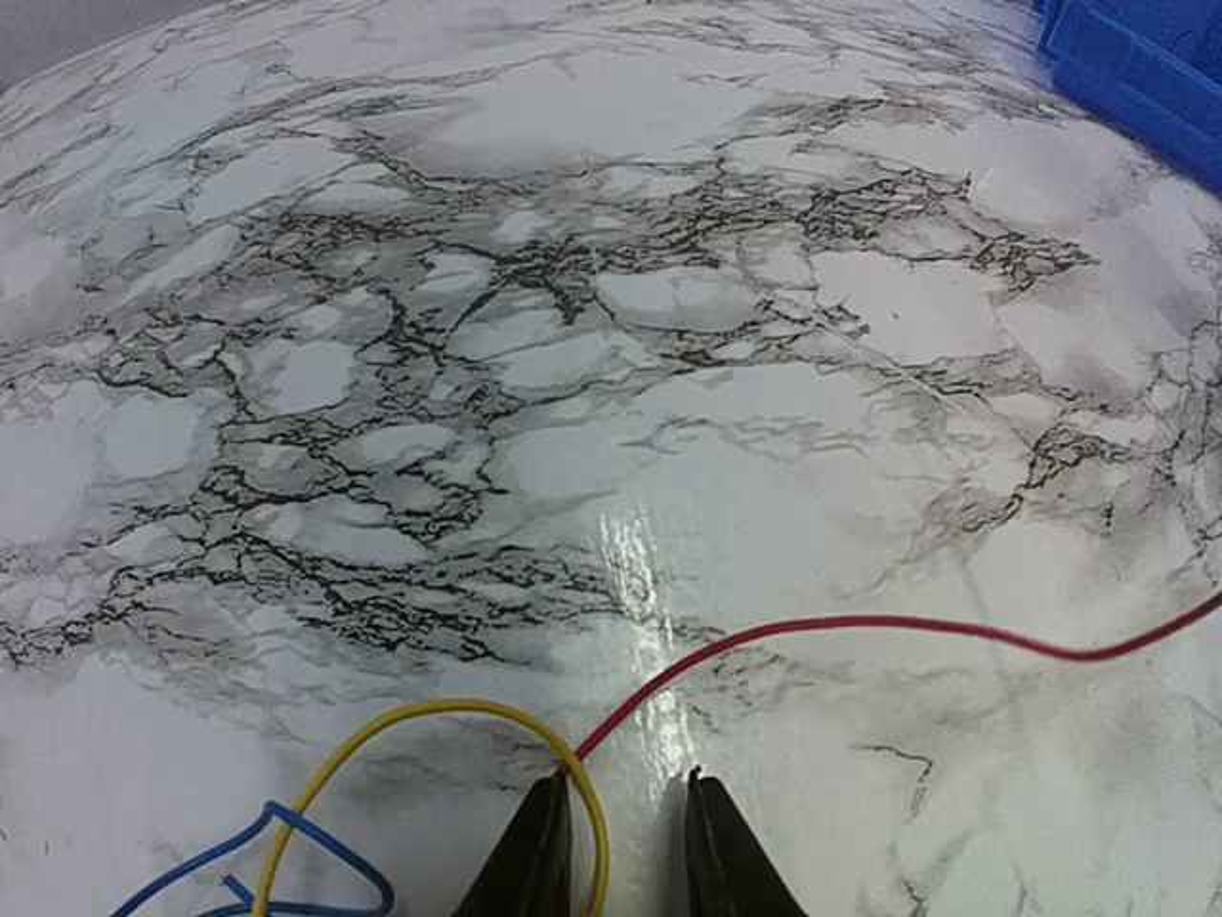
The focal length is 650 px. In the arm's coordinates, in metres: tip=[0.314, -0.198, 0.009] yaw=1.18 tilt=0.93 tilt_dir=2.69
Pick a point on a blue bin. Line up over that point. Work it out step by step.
Blue bin: at (1110, 65)
Where the gripper would land: (627, 806)
Offset right in the image ≈ 0.258 m
Offset up in the image ≈ 0.295 m
Image right, in the arm's axes = (cos(yaw), sin(yaw)) = (cos(1.18), sin(1.18)) = (0.381, 0.925)
Image up, in the arm's axes = (-sin(yaw), cos(yaw)) = (-0.925, 0.381)
Move = offset right × image right + offset up × image up = 0.258 × (0.381, 0.925) + 0.295 × (-0.925, 0.381) = (-0.175, 0.351) m
Target = tip + move = (0.314, -0.198) + (-0.175, 0.351) = (0.139, 0.153) m
Length of the move = √((-0.175)² + 0.351²) = 0.392 m
Lined up before the move (within 0.02 m)? 0.392 ≥ 0.02, so no
